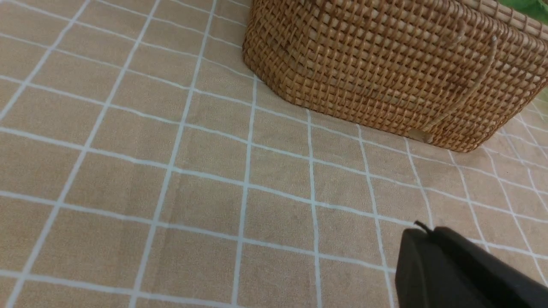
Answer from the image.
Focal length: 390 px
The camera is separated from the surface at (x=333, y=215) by 27.1 cm.
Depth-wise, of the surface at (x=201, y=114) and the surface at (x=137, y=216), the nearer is the surface at (x=137, y=216).
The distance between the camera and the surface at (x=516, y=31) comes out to 28.3 cm.
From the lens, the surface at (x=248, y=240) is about 23.1 cm away.
